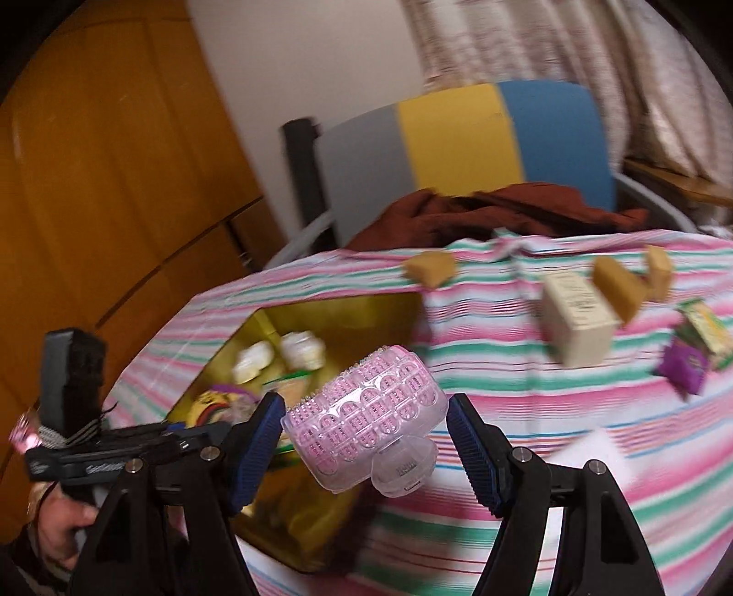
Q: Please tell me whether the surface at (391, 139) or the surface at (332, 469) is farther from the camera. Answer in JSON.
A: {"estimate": "surface at (391, 139)"}
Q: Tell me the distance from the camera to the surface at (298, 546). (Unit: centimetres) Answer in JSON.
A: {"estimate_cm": 16.4}
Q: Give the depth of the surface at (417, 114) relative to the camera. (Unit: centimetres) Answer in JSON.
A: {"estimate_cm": 77.0}
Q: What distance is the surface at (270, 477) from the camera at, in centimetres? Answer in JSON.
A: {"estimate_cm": 22.7}
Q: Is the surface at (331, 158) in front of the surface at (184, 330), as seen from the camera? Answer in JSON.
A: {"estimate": false}
